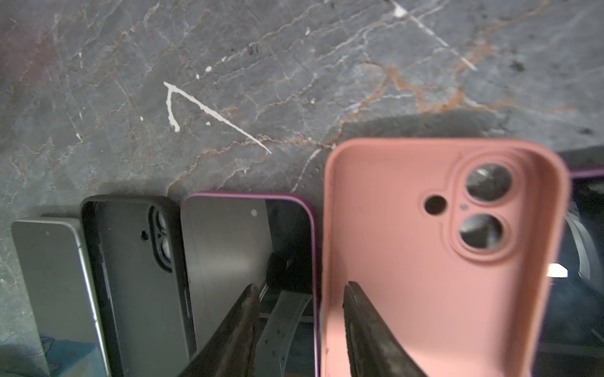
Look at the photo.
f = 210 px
Q: What's the z-distance of the black phone case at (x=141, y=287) from the camera? In m, please. A rough figure will do. Answer in a sentence.
A: The black phone case sits about 0.13 metres away.
Q: In which direction and by how much should the end effector translate sideways to align with the black phone case? In m, please. A rough figure will do. Tell me briefly.
A: Something like 0.10 metres to the left.
